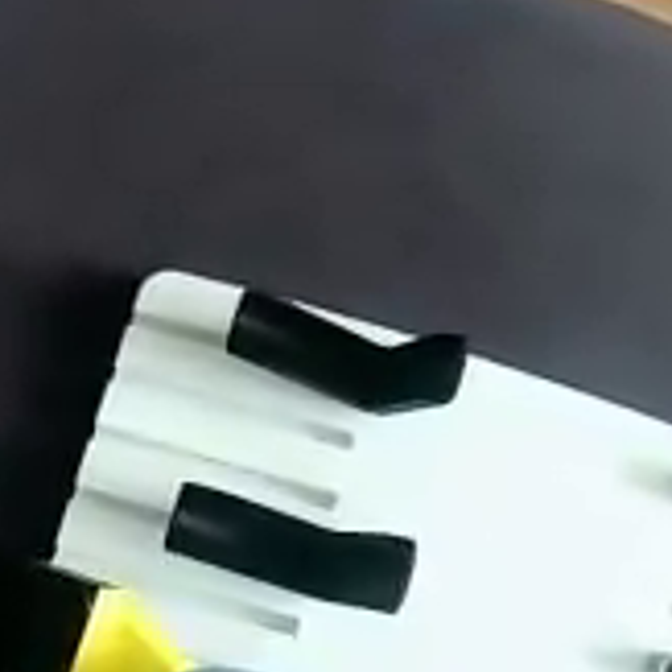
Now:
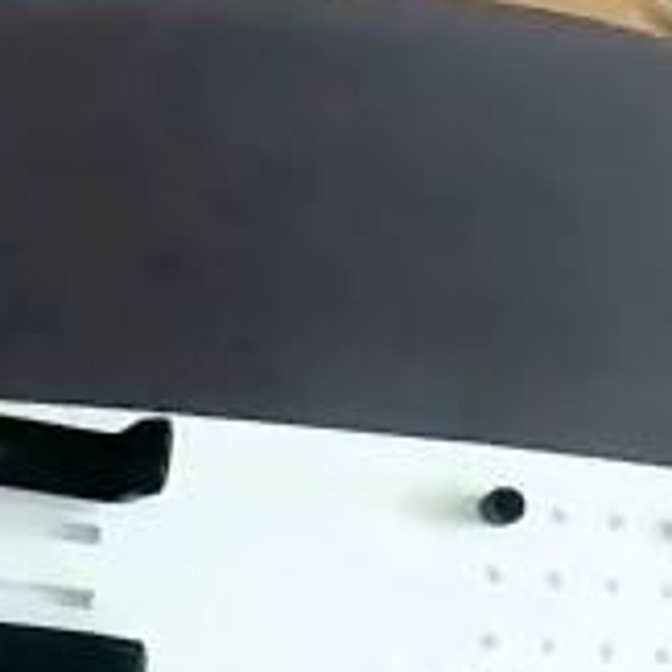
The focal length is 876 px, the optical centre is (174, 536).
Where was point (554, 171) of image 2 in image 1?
out of view
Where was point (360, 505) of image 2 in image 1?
[589, 463]
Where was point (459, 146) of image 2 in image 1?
out of view
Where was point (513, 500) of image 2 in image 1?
out of view
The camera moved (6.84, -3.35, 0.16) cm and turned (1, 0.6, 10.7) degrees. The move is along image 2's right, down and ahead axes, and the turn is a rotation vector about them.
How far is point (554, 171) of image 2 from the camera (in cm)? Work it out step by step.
Match in image 1: out of view, so can't triangulate
Depth ≈ 27.1 cm
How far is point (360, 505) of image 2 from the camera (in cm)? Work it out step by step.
Match in image 1: (589, 463)
Lens distortion: too large to triangulate
Depth ≈ 25.9 cm
